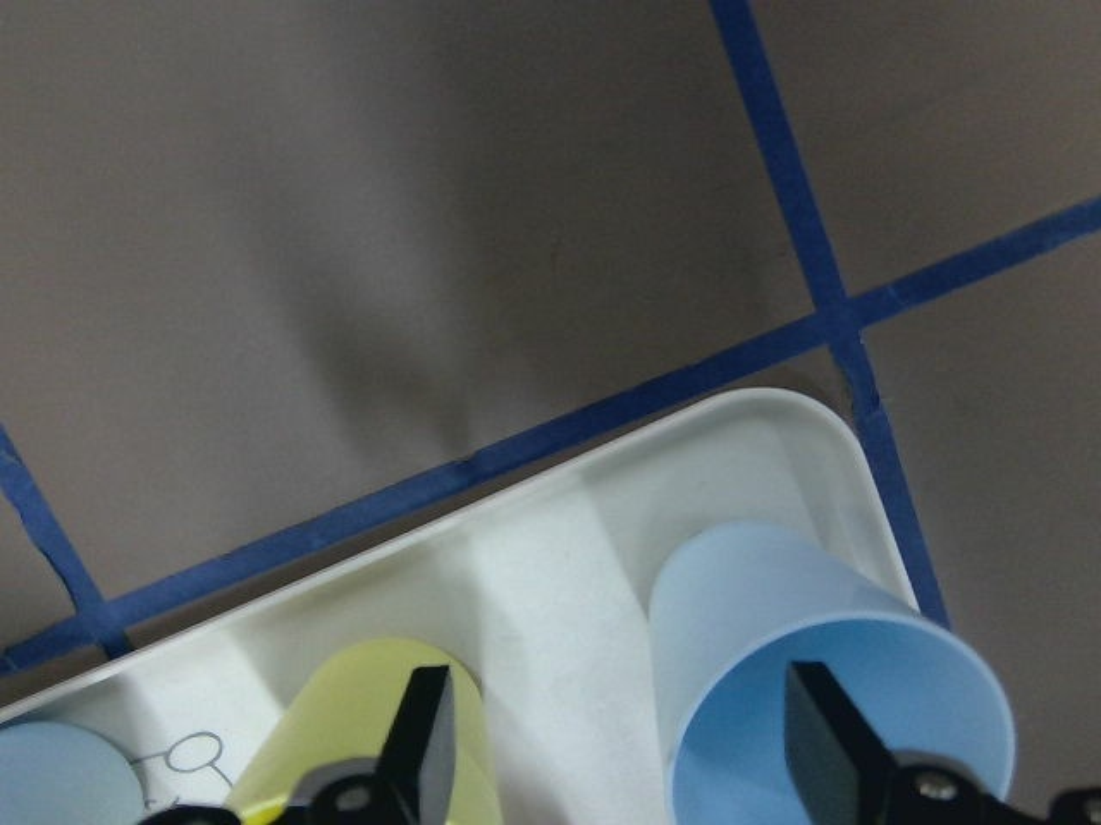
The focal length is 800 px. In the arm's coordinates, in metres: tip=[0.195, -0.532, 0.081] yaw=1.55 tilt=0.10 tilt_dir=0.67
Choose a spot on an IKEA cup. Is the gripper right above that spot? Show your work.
IKEA cup: at (757, 626)
Spot straight below the gripper: (580, 550)
Error right in the image ≈ 0.031 m
Error up in the image ≈ 0.010 m, ignoring height (the point only appears below the landing spot because of the viewpoint)
Image right, in the arm's axes = (cos(yaw), sin(yaw)) = (cos(1.55), sin(1.55)) = (0.021, 1.000)
Image up, in the arm's axes = (-sin(yaw), cos(yaw)) = (-1.000, 0.021)
Move = error right × image right + error up × image up = 0.031 × (0.021, 1.000) + 0.010 × (-1.000, 0.021) = (-0.009, 0.031) m
New position = tip + move = (0.195, -0.532) + (-0.009, 0.031) = (0.186, -0.501) m
Length of the move = √((-0.009)² + 0.031²) = 0.032 m
Lined up (within 0.02 m)? 0.032 ≥ 0.02, so no
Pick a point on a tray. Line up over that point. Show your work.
Tray: at (551, 549)
Spot straight below the gripper: (580, 550)
Error right in the image ≈ -0.009 m
Error up in the image ≈ 0.001 m
Image right, in the arm's axes = (cos(yaw), sin(yaw)) = (cos(1.55), sin(1.55)) = (0.021, 1.000)
Image up, in the arm's axes = (-sin(yaw), cos(yaw)) = (-1.000, 0.021)
Move = error right × image right + error up × image up = -0.009 × (0.021, 1.000) + 0.001 × (-1.000, 0.021) = (-0.001, -0.009) m
New position = tip + move = (0.195, -0.532) + (-0.001, -0.009) = (0.194, -0.541) m
Length of the move = √((-0.001)² + (-0.009)²) = 0.009 m
Lined up before moving (within 0.02 m)? 0.009 < 0.02, so yes
